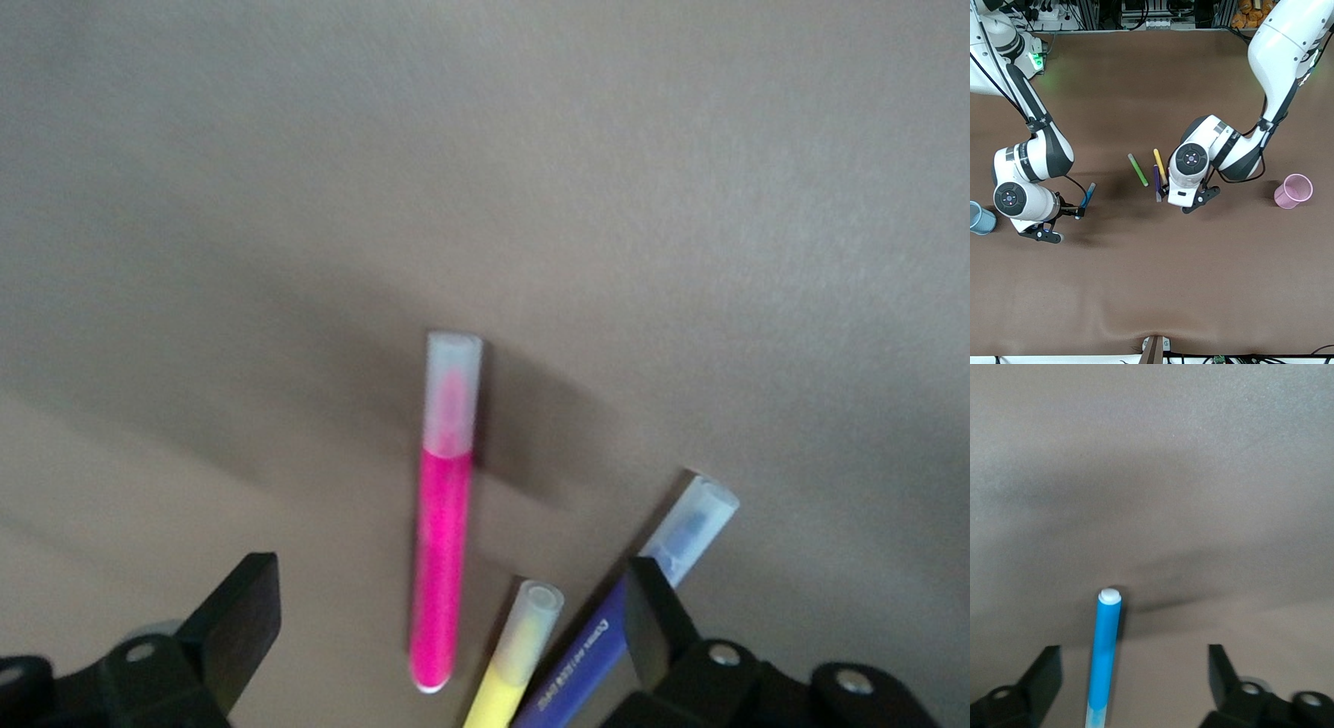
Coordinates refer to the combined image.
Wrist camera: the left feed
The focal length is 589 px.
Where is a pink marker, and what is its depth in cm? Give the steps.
Location: (441, 532)
Edge pixels: (418, 511), (467, 515)
Apparent size = √((467 - 418)² + (515 - 511)²) = 49 px
True size ≈ 1.6 cm
Depth = focal length · true size / apparent size = 589 · 1.6 / 49 = 19.2 cm
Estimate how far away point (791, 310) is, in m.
0.165
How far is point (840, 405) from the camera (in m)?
0.172
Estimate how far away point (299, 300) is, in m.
0.178
